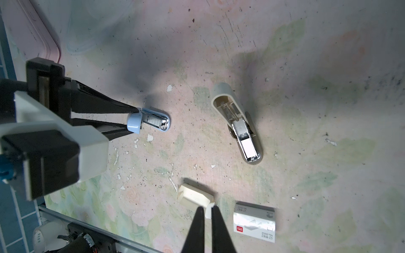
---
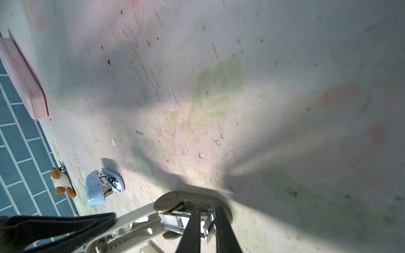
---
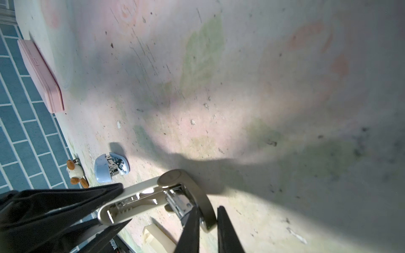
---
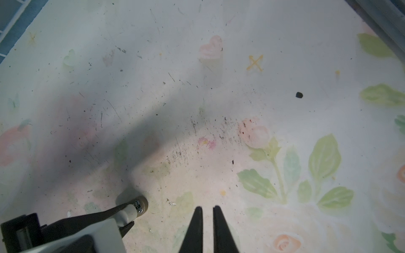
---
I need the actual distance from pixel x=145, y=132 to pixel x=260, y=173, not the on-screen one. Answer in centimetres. About 18.8 centimeters.
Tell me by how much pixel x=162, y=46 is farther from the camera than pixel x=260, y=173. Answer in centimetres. About 4.5 centimeters.
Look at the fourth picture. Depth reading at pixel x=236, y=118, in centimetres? About 20.1 centimeters.
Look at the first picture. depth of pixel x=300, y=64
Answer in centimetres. About 16.3 centimeters.
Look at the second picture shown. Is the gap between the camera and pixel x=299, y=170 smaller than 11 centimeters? Yes.
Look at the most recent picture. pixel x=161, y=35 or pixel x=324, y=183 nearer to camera Pixel x=324, y=183.
